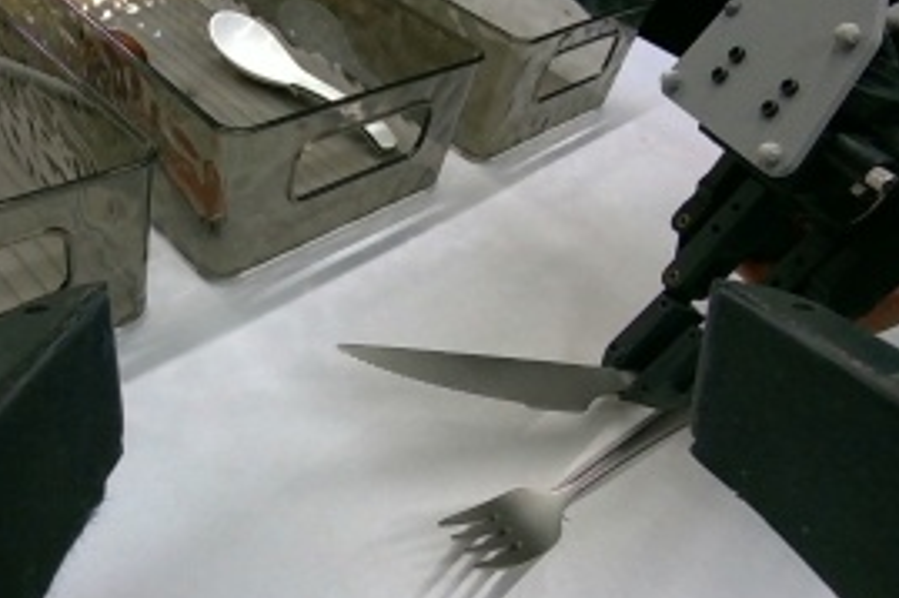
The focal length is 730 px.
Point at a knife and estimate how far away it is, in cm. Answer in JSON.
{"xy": [546, 385], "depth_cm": 28.6}
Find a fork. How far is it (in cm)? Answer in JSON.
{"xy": [509, 532], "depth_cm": 24.7}
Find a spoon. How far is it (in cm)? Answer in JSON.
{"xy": [245, 41], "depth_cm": 42.5}
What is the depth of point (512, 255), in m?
0.361
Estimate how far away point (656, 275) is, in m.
0.374
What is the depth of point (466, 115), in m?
0.406
